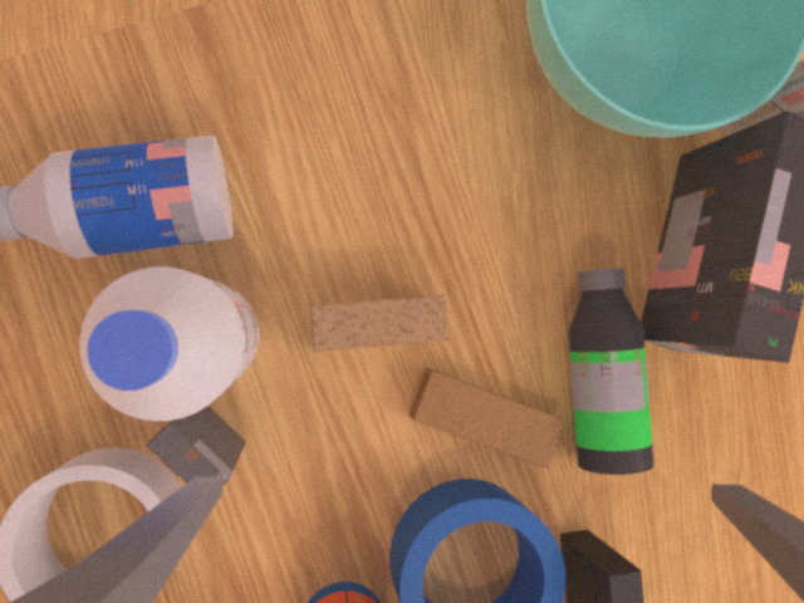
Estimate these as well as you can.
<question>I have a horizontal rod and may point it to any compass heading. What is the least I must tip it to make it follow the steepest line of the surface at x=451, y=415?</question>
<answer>0°</answer>
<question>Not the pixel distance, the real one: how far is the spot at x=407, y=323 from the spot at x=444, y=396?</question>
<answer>66 millimeters</answer>
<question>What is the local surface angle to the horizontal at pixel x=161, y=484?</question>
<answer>90°</answer>
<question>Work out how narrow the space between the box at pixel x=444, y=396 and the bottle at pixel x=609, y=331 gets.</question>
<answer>7 millimeters</answer>
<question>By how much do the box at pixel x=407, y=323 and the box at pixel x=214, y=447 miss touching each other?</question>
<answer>73 millimeters</answer>
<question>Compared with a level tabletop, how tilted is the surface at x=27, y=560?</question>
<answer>90°</answer>
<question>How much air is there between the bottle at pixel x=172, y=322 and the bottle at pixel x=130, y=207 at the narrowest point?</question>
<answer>20 millimeters</answer>
